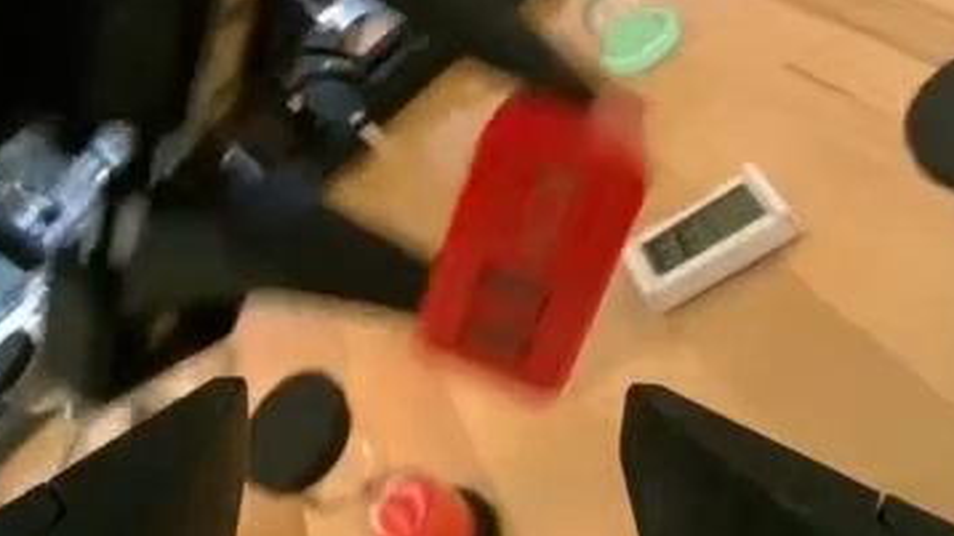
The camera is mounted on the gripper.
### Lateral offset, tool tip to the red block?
Estimate: 21 millimetres to the right.

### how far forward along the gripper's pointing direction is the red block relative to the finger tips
44 millimetres or so.

